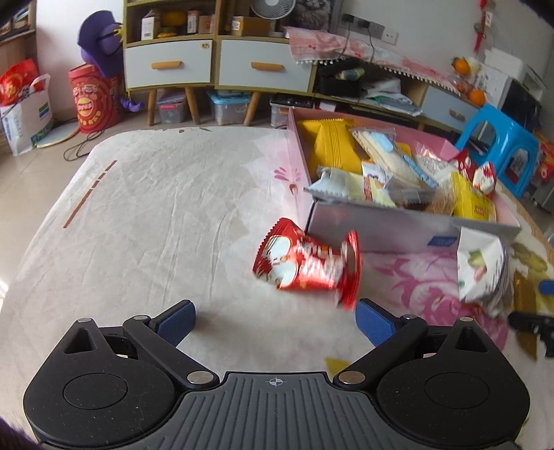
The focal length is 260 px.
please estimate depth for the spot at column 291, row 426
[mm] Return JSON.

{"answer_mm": 44}

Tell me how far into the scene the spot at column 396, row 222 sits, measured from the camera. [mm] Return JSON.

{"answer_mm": 178}

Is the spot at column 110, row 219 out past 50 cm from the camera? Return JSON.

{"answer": false}

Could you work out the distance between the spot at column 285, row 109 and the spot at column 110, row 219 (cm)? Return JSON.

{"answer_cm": 99.0}

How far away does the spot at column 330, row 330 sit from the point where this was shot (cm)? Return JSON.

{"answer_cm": 15.7}

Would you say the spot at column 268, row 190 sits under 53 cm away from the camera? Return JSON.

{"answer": true}

